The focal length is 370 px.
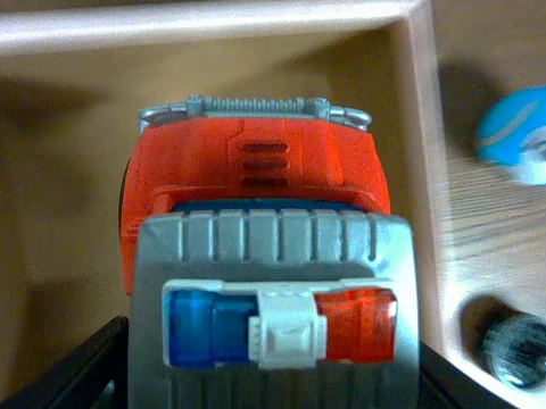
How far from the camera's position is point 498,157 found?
23.4cm

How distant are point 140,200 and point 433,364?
0.203 ft

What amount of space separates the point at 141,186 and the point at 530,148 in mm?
228

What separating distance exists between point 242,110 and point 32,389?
0.060 m

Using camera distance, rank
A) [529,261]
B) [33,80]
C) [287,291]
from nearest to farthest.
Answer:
[287,291]
[33,80]
[529,261]

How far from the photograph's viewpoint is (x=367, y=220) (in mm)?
61

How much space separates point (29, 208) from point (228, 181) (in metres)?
0.184

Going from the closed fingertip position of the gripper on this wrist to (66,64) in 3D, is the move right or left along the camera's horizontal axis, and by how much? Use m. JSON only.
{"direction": "left", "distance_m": 0.080}

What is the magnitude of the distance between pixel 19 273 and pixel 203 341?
187 mm

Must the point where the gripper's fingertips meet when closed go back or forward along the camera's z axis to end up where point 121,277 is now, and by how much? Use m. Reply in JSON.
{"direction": "forward", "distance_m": 0.115}

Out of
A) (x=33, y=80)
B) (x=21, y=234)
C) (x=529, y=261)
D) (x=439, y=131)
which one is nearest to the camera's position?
(x=33, y=80)

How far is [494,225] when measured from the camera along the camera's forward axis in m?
0.267

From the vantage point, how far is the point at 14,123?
194mm

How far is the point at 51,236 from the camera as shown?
201mm

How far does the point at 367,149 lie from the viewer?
7.0cm

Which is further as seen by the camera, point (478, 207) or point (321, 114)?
point (478, 207)

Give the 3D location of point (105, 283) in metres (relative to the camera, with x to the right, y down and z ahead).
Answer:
(-0.097, 0.046, 0.208)

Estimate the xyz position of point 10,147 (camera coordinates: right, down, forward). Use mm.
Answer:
(-144, -31, 194)

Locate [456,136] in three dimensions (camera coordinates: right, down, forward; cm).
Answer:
(12.5, -4.6, 25.7)

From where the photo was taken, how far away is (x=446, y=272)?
26.0 cm

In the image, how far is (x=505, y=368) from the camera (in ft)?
0.816

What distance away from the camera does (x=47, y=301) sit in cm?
20.1

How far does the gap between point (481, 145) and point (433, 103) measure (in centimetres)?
4.2

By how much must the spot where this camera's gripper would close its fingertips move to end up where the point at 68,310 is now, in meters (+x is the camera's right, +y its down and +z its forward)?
(-0.111, 0.027, 0.109)

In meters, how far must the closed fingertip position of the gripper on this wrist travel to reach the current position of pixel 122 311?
0.145

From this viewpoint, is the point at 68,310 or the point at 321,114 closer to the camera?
the point at 321,114

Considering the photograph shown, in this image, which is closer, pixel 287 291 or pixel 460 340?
pixel 287 291
